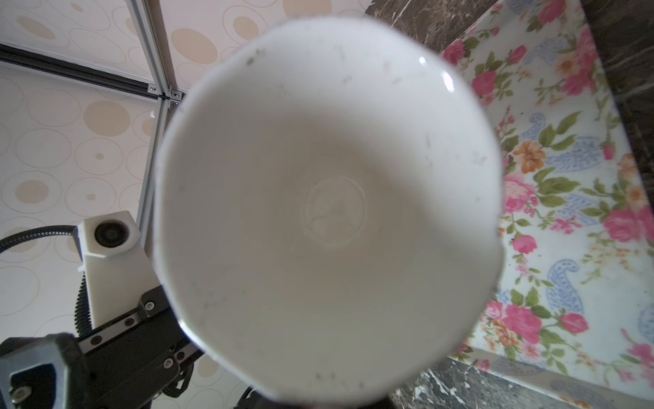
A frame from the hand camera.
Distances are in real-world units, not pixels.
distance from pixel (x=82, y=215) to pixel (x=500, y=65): 93.3 cm
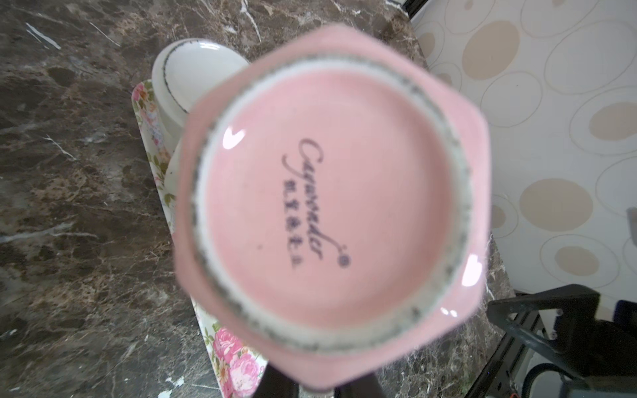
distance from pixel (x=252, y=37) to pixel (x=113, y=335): 33.3 cm
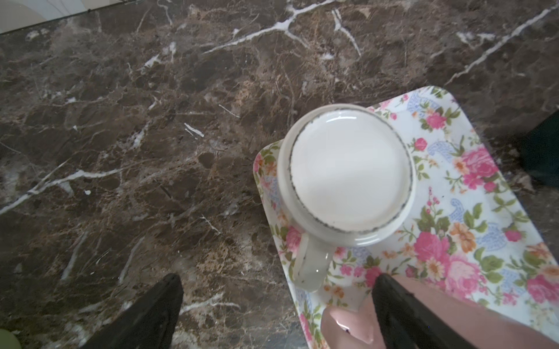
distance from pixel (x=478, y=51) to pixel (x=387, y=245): 24.1 cm
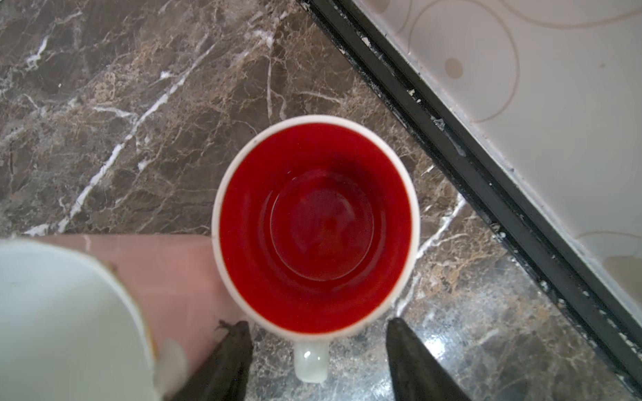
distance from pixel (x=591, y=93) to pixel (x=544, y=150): 5.3 cm
